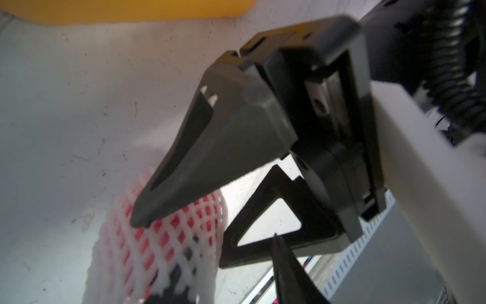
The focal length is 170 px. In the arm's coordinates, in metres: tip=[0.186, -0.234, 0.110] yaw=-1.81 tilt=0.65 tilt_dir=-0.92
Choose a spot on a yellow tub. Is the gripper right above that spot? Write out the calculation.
Yellow tub: at (44, 12)
Where the gripper would land: (200, 203)
Offset right in the image ≈ -0.106 m
Offset up in the image ≈ 0.133 m
Image right, in the arm's axes = (cos(yaw), sin(yaw)) = (cos(-1.81), sin(-1.81)) = (-0.237, -0.972)
Image up, in the arm's axes = (-sin(yaw), cos(yaw)) = (0.972, -0.237)
Move = offset right × image right + offset up × image up = -0.106 × (-0.237, -0.972) + 0.133 × (0.972, -0.237) = (0.154, 0.072) m
New position = tip + move = (0.186, -0.234) + (0.154, 0.072) = (0.340, -0.162) m
Length of the move = √(0.154² + 0.072²) = 0.170 m
Lined up (within 0.02 m)? 0.170 ≥ 0.02, so no
